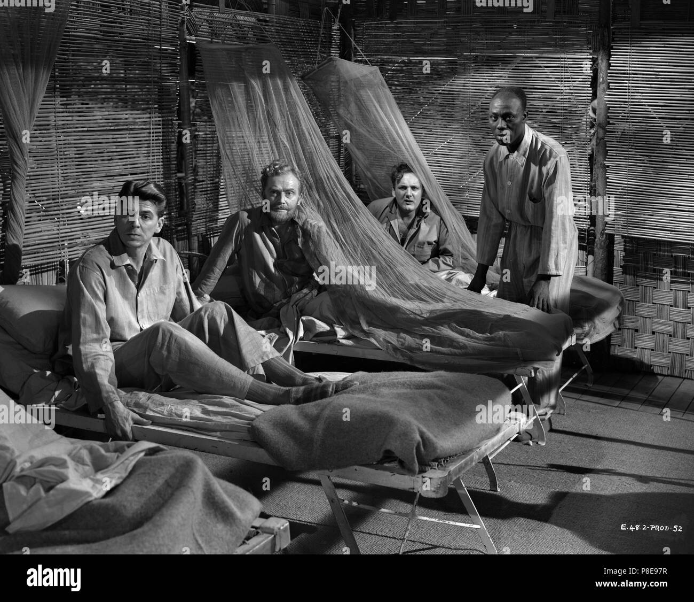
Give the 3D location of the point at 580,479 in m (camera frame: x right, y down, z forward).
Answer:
(1.01, 0.77, 3.67)

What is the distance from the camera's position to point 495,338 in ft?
12.5

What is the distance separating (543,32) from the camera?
5.42 meters

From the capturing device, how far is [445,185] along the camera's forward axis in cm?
598

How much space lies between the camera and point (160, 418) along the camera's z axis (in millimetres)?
3162

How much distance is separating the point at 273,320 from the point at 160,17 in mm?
1748

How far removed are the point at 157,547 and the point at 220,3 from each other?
3885 mm

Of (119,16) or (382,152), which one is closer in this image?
(119,16)

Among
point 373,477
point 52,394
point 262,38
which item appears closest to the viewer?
point 373,477

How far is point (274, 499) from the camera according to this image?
3396mm

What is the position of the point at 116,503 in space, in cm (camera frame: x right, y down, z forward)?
(-60, 52, 220)

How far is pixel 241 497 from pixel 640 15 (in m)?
3.98

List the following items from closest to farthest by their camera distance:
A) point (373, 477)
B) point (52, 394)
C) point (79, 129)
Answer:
point (373, 477)
point (52, 394)
point (79, 129)

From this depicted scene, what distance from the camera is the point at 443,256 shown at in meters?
5.20

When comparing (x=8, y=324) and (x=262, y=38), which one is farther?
(x=262, y=38)

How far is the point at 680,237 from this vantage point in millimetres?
5051

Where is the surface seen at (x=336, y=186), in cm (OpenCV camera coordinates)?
(-6, -59, 439)

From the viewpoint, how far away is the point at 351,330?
421 cm

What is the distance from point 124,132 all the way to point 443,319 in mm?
1905

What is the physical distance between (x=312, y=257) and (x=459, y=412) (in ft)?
5.54

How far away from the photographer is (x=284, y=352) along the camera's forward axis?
13.6 ft

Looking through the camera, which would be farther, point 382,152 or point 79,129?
point 382,152

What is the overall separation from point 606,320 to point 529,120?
166 cm
